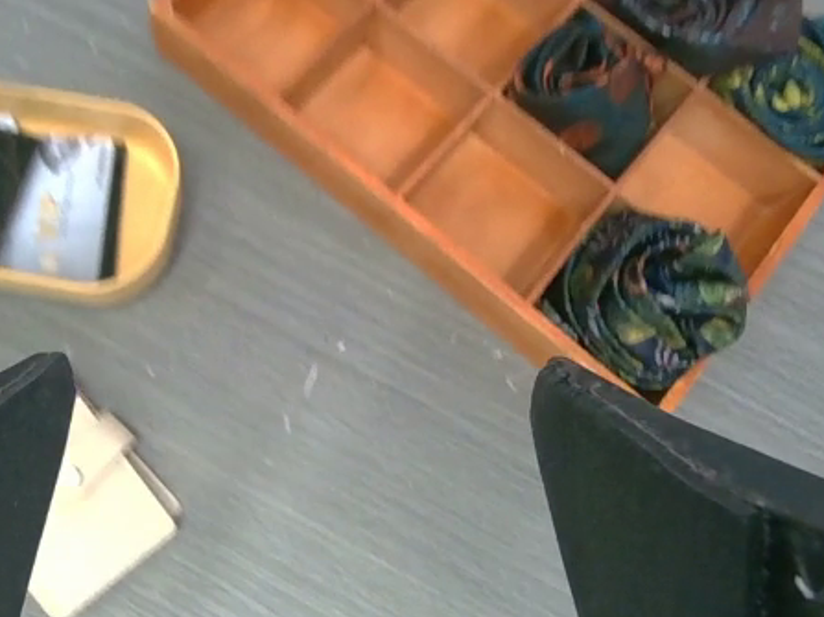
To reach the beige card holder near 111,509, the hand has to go left.
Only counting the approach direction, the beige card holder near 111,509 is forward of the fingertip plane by 8.3 centimeters.
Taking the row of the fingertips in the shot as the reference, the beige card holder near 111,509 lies below it.
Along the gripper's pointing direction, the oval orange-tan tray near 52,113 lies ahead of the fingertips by 27.0 centimeters.
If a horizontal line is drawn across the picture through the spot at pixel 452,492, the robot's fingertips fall above it.
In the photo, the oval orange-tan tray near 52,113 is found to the left of the gripper.
